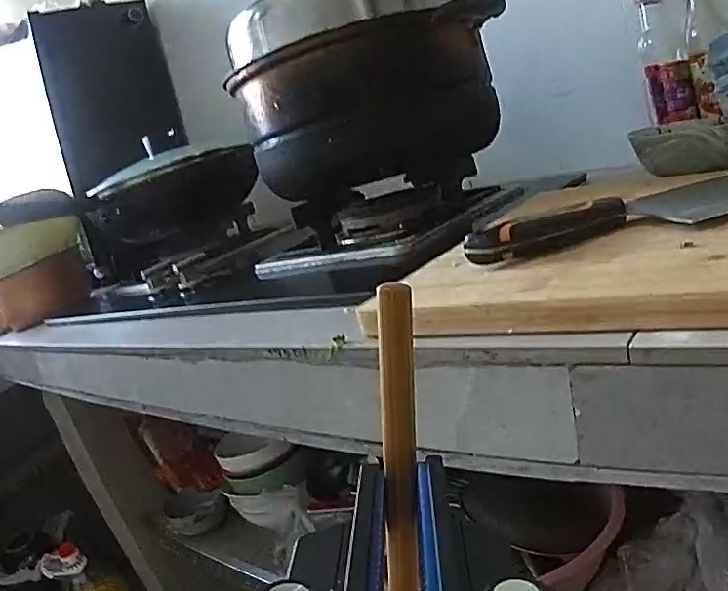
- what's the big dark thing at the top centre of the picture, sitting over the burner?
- a large cooking pot
- Say whether pixel [492, 157] is located less than 60 in from the camera that shot this.
- Yes
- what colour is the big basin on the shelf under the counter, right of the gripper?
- pink
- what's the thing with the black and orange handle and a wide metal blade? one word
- cleaver
